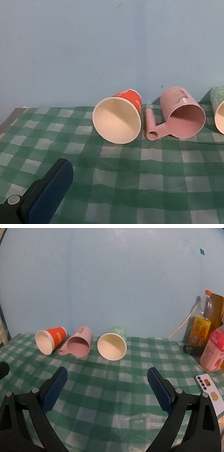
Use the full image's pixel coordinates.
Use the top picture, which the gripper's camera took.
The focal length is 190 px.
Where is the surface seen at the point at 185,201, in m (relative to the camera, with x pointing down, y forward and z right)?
(0.124, 0.218, 0.094)

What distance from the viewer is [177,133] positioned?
0.34m

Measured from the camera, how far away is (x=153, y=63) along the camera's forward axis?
41.2 centimetres

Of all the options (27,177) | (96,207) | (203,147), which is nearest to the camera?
(96,207)

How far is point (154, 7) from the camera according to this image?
0.35 metres

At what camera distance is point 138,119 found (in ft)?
1.04

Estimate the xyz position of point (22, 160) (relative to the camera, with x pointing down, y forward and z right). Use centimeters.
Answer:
(9.0, 31.5, -17.0)

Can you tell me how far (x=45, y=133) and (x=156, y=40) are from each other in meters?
0.32

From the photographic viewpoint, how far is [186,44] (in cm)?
37.9

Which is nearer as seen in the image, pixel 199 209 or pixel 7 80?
pixel 199 209

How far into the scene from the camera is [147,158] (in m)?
0.30

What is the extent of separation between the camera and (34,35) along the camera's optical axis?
40.6 centimetres

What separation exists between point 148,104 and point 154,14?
219mm

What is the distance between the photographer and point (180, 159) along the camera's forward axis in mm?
289

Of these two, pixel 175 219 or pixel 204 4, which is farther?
pixel 204 4

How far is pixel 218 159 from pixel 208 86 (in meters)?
0.22

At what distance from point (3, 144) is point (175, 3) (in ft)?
1.57
